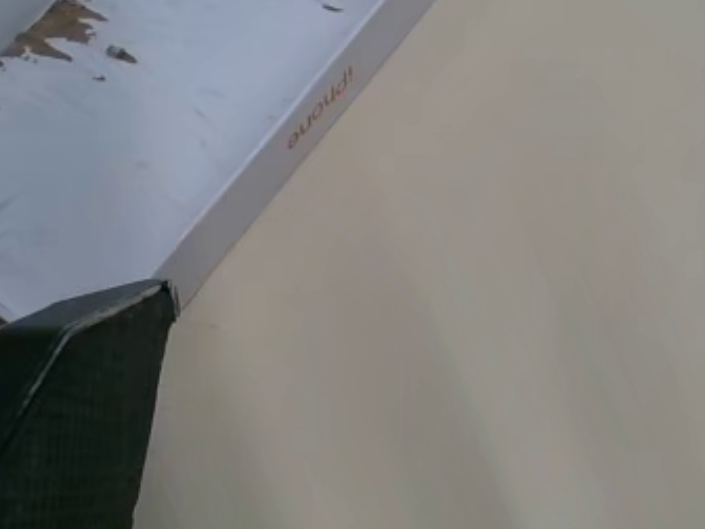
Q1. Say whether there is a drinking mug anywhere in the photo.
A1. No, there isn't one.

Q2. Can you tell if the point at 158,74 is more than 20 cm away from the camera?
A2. Yes

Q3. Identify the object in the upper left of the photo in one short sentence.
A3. It is a white iPhone box with some torn or worn patches.

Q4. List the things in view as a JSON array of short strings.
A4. ["white iPhone box", "dark green gripper finger", "beige surface"]

